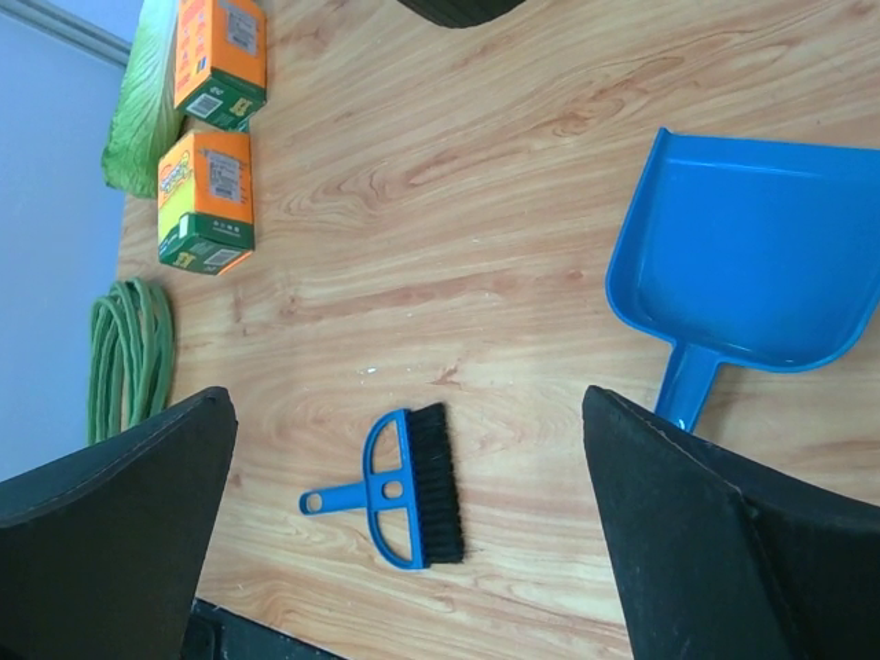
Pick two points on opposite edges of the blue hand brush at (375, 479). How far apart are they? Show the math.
Real size: about 9.1 cm
Opposite edges: (368, 434), (388, 561)
Apparent size = sqrt((388 - 368)^2 + (561 - 434)^2) = 129 px
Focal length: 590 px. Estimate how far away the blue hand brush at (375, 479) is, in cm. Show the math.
Depth = focal length * real size / apparent size = 590 * 9.1 / 129 = 41.6 cm
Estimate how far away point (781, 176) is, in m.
0.284
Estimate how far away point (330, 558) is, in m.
0.457
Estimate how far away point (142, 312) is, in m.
0.685
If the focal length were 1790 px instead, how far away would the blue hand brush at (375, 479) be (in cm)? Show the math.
Depth = focal length * real size / apparent size = 1790 * 9.1 / 129 = 126.3 cm
